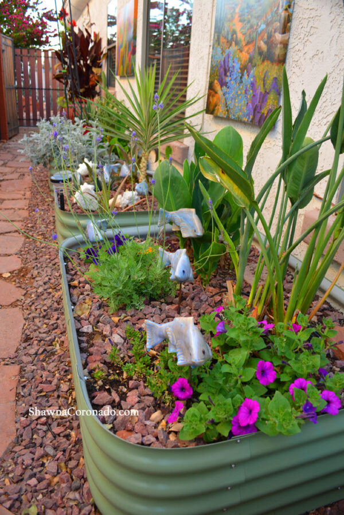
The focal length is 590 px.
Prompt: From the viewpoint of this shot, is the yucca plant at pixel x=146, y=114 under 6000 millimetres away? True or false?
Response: True

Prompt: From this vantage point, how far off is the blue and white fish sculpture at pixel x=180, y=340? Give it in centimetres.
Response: About 148.1 centimetres from the camera.

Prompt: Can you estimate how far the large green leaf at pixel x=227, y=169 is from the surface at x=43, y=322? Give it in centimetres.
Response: It's about 115.5 centimetres.

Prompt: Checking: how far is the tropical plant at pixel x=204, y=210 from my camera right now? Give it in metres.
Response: I'd estimate 2.068 metres.

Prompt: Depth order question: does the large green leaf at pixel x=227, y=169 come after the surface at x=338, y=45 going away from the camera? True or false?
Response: False

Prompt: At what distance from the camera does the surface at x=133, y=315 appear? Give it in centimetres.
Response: Depth: 191.9 centimetres.

